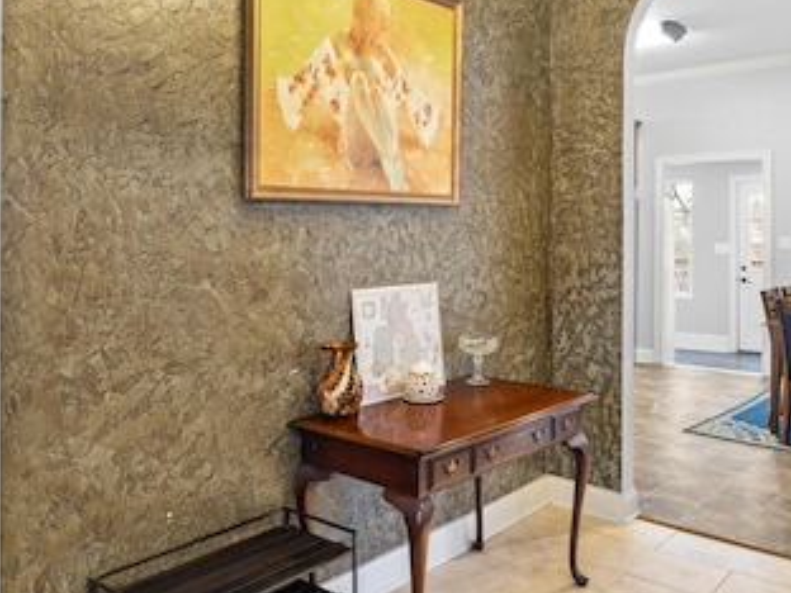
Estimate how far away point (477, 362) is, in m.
3.023
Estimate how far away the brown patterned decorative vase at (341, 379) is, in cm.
255.7
